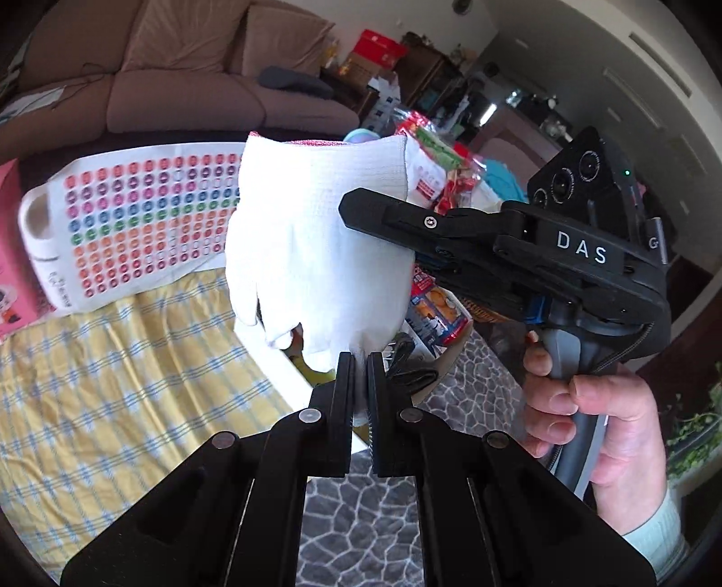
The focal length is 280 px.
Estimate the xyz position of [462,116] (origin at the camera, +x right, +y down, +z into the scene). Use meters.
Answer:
(1.198, -2.011, 2.599)

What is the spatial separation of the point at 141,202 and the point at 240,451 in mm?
241

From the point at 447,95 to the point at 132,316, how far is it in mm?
3177

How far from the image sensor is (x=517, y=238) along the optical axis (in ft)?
0.28

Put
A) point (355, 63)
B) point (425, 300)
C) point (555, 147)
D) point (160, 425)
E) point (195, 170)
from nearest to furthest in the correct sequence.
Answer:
point (160, 425) → point (195, 170) → point (425, 300) → point (555, 147) → point (355, 63)

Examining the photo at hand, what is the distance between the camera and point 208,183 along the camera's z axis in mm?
238

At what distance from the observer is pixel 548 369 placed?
0.365 feet

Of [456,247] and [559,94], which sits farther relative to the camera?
[559,94]

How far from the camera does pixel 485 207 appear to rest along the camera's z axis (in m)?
1.22

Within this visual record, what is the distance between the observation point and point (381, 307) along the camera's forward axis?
14.0 cm

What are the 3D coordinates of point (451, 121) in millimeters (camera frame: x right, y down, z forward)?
(1041, -1904, 2594)

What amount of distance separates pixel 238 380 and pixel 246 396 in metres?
0.02

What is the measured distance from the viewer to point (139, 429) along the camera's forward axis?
0.572 feet

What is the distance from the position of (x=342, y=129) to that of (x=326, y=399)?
1.48 metres

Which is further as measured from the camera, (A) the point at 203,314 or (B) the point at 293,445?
(A) the point at 203,314

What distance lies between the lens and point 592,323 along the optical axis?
0.09m

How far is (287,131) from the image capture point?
1058mm

